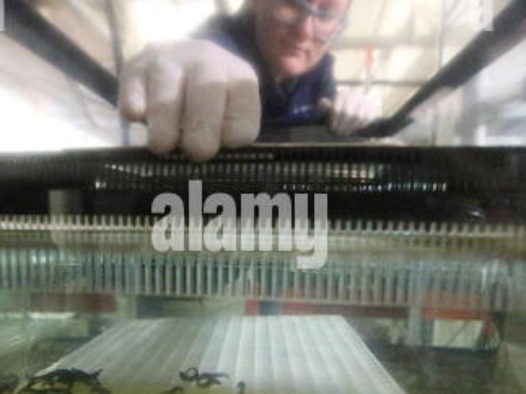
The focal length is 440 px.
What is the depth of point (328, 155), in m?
0.308
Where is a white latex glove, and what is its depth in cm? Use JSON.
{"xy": [192, 98], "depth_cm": 29.7}
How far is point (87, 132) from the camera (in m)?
0.368
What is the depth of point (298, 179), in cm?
30.9
